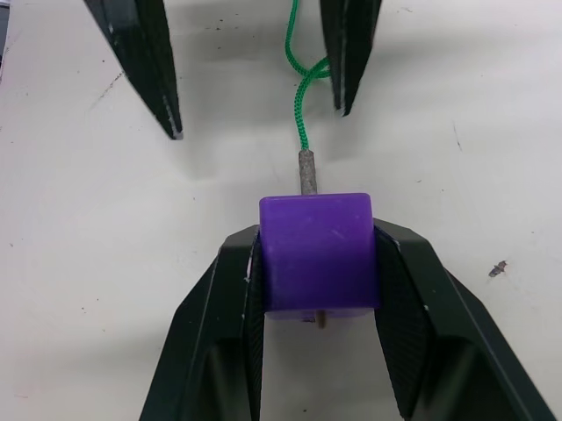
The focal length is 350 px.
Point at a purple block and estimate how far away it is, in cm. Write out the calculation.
Pixel: (318, 250)
Endpoints: (314, 195), (322, 308)
Size in the image = √((322 - 314)² + (308 - 195)²) = 113 px
True size ≈ 2.7 cm
Depth = focal length × true size / size in the image = 350 × 2.7 / 113 = 8.4 cm
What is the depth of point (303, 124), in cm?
12.1
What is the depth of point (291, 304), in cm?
7.8
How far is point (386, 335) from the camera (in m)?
0.078
